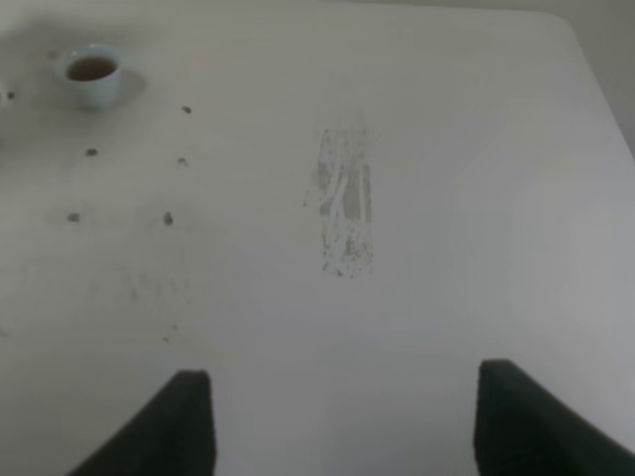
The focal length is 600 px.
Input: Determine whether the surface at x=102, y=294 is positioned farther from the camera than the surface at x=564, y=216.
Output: No.
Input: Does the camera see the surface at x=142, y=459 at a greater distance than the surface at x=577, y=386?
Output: No.
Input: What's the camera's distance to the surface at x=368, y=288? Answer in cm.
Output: 44.0
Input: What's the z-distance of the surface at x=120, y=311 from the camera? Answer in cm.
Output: 41.3
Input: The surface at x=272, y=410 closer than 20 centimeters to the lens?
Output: No.
